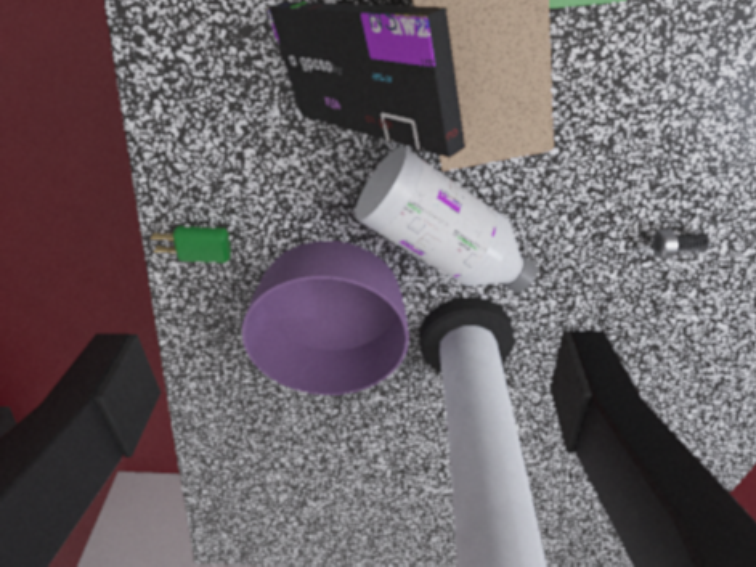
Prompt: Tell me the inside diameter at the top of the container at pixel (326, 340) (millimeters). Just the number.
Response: 131

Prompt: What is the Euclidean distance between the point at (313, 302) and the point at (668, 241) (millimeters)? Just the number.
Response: 307

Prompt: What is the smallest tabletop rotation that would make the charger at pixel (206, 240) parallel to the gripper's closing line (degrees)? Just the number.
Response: 5

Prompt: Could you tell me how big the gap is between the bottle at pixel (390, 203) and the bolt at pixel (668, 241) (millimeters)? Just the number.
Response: 108

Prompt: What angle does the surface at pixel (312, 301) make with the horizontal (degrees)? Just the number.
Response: 0

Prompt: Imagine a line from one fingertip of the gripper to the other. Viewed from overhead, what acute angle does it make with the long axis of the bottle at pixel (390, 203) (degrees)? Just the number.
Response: 38

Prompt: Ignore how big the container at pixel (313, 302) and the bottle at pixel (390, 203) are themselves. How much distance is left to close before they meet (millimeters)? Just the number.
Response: 36

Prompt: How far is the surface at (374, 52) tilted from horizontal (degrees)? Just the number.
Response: 48

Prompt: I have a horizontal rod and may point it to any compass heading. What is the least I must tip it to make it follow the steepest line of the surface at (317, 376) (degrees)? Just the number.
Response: 86

